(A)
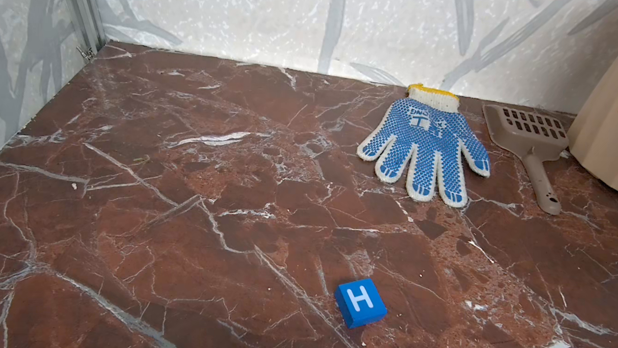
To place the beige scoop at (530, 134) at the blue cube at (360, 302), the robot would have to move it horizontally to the left in the image.
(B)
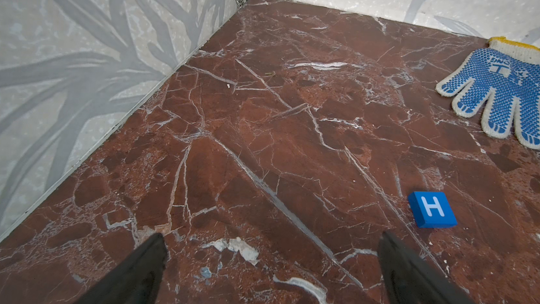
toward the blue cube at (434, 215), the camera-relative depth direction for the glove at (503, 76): closer
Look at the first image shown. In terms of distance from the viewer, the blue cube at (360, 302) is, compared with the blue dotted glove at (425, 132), closer.
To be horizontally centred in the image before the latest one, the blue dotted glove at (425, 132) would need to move left.
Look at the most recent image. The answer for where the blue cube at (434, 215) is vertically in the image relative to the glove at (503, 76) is down.
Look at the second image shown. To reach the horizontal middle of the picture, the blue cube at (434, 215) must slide left.
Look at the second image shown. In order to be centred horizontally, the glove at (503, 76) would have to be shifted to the left.
